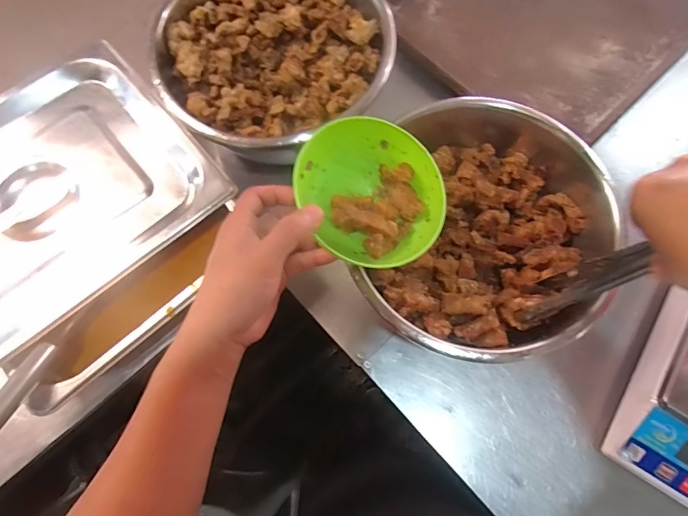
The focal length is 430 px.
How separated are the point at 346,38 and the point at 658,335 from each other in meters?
0.481

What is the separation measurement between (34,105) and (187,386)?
1.235ft

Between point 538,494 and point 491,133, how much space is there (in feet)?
1.305

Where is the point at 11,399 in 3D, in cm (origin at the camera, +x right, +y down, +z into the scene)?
(-27.9, 11.9, 37.5)

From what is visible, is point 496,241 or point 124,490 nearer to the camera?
point 124,490

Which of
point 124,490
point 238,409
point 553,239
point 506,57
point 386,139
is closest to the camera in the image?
point 124,490

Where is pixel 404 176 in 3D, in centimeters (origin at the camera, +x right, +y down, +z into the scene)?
(5.5, -7.3, 39.0)

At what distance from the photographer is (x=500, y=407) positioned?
0.473 m

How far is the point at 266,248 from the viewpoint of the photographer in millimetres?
319

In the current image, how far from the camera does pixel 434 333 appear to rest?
0.423 metres

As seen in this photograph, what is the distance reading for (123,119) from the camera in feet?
1.651

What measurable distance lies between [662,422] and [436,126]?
386 millimetres

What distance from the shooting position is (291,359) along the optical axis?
975mm

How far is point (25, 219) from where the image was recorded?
0.461m

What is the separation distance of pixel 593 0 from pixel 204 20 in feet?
1.812

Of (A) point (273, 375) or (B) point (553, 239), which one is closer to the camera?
(B) point (553, 239)

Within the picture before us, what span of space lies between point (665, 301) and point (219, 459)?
868mm

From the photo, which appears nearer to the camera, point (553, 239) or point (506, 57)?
point (553, 239)

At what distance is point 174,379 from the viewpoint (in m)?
0.322

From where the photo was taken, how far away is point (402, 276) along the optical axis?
455 mm

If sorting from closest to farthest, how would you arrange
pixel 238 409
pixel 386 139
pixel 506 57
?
pixel 386 139 → pixel 506 57 → pixel 238 409

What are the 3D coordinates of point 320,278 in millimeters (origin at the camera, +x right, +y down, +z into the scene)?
(-27, 25, 525)

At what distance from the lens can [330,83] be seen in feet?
1.609
